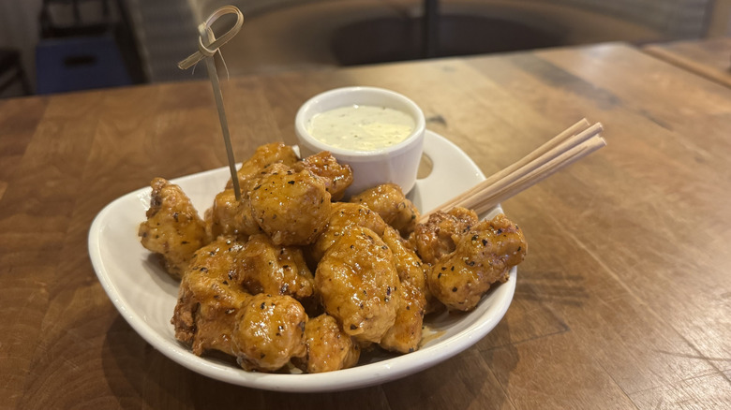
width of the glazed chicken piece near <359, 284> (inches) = 1.5
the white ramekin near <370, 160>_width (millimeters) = 71
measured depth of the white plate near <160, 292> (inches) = 15.0
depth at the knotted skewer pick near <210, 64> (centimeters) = 34.8
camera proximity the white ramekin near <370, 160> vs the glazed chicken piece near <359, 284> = glazed chicken piece
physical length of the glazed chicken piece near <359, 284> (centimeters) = 5.4
